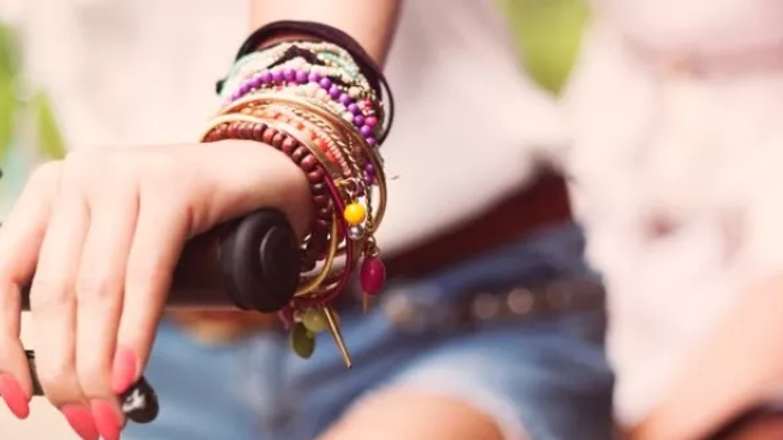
Input: How wide do my fingers need to spread to hold the gold bangle bracelet at (321, 161) in metres? Tell me briefly.
Output: Side to side, the width of the gold bangle bracelet at (321, 161) is about 0.062 m.
